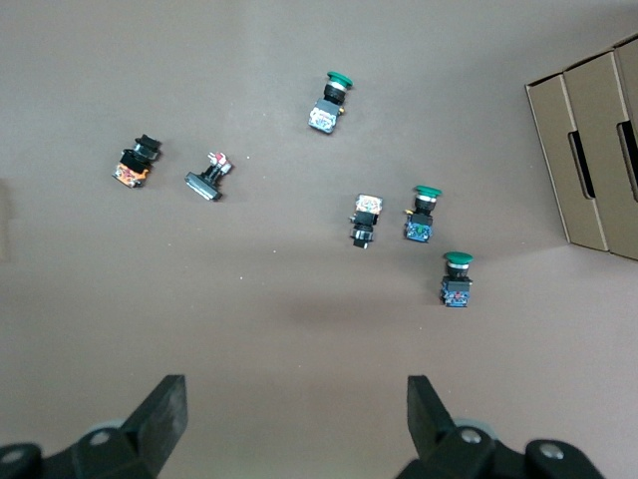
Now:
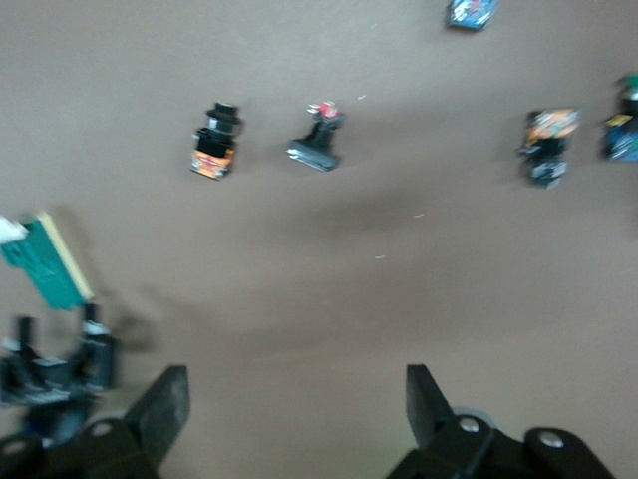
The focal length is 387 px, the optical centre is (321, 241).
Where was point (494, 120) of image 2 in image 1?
[334, 194]
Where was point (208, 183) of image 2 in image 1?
[122, 188]
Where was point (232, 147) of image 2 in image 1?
[148, 168]
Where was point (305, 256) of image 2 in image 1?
[184, 265]
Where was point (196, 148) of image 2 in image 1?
[120, 161]
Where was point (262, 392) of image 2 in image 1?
[120, 383]
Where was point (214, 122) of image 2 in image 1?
[138, 146]
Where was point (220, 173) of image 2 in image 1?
[133, 183]
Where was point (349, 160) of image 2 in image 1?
[231, 198]
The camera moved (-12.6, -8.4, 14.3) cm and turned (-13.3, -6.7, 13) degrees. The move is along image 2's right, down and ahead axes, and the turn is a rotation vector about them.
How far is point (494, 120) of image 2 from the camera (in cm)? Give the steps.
Match in image 1: (334, 194)
Lens distortion: small
With the camera's turn undone = (334, 194) rotated by (13.3, 6.7, -13) degrees = (359, 91)
Shift in x = 359 - 494 = -135 px
Pixels from centre = 359 - 321 = 38 px
Depth = (focal length · move right - pixels from centre · move ahead) / shift = (387 · (-12.6) - 38 · 14.3) / (-135) = (-4876.2 - 543.4) / (-135) = -5419.6 / (-135) = 40.1 cm
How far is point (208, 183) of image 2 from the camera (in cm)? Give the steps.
Match in image 1: (122, 188)
Lens distortion: small
With the camera's turn undone = (122, 188) rotated by (13.3, 6.7, -13) degrees = (152, 140)
Shift in x = 152 - 208 = -56 px
Pixels from centre = 152 - 321 = -169 px
Depth = (focal length · move right - pixels from centre · move ahead) / shift = (387 · (-12.6) - (-169) · 14.3) / (-56) = (-4876.2 - (-2416.7)) / (-56) = -2459.5 / (-56) = 43.9 cm
